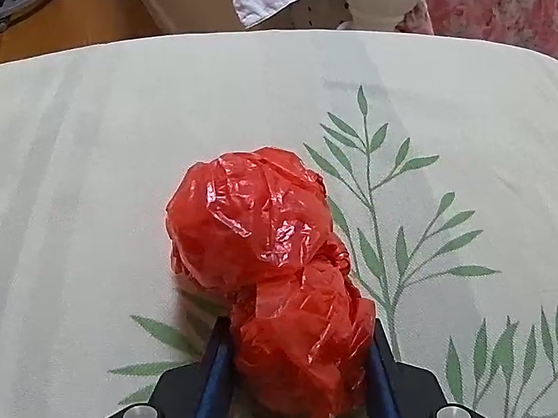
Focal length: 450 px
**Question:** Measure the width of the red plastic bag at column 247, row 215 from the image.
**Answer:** 4.1 cm

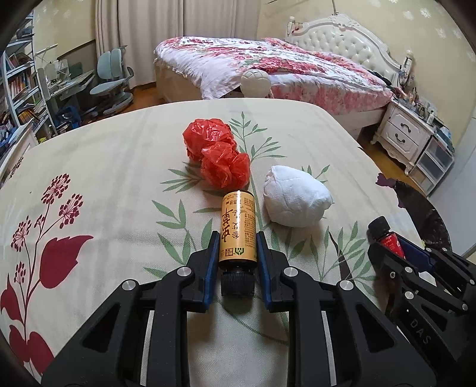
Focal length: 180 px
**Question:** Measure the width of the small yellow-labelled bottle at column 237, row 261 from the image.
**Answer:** 2.1 cm

